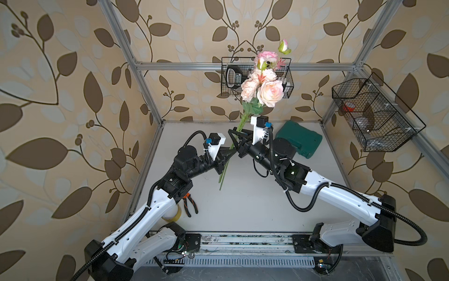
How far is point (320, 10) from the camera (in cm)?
75.1
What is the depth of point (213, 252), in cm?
73.0
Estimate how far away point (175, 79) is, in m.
1.006
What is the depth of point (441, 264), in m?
0.553
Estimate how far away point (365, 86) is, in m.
0.842
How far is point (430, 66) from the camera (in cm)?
59.6
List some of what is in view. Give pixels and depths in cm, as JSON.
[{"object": "red small object in basket", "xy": [345, 107], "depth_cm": 83.4}, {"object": "yellow tape roll", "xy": [176, 217], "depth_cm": 80.5}, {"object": "green plastic tool case", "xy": [311, 140], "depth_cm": 105.1}, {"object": "clear plastic bag in basket", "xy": [362, 123], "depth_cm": 81.1}]
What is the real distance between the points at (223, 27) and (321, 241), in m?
0.989
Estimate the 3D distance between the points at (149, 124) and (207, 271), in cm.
90.0
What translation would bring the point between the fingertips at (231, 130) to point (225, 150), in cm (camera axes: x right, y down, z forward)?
-2.4, 7.4, 0.3
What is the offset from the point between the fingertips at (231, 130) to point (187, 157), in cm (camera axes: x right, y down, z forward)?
-13.0, 8.4, -11.7
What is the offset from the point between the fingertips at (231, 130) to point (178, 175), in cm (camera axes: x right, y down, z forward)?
-17.5, 15.0, -5.6
